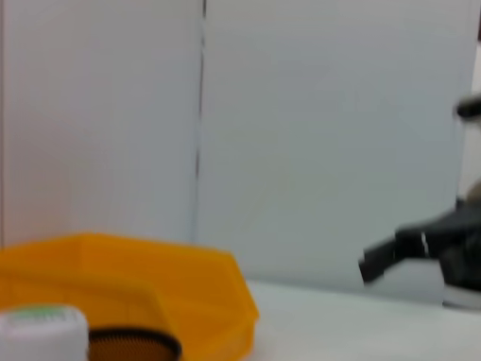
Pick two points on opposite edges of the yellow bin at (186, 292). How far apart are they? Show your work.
Physical span ≈ 23.4 cm
Edges: (30, 243), (246, 355)
Span in pixels = √((246 - 30)² + (355 - 243)²) = 243 px
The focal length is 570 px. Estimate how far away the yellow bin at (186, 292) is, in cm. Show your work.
Distance from the camera = focal length · physical span / span in pixels = 570 · 23.4 / 243 = 54.9 cm
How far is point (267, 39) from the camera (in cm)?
85.1
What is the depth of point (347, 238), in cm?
87.9
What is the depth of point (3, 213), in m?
0.54
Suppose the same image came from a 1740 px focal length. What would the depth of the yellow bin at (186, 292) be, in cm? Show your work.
Distance from the camera = focal length · physical span / span in pixels = 1740 · 23.4 / 243 = 167.6 cm
